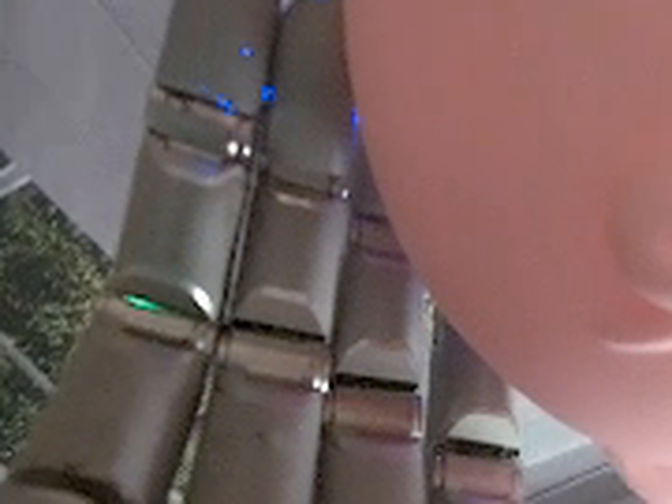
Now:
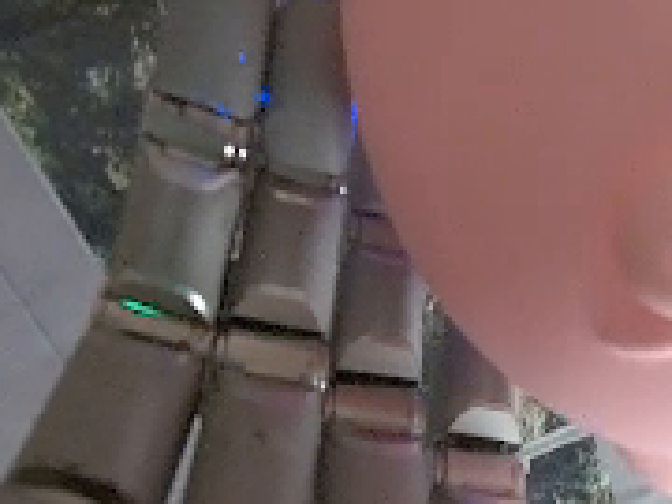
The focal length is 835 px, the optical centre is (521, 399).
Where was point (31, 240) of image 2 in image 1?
out of view
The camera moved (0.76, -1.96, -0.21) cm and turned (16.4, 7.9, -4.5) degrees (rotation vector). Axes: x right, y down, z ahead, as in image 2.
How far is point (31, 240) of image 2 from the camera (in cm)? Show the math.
Same point in image 1: out of view, so can't triangulate
Estimated depth ≈ 44.6 cm
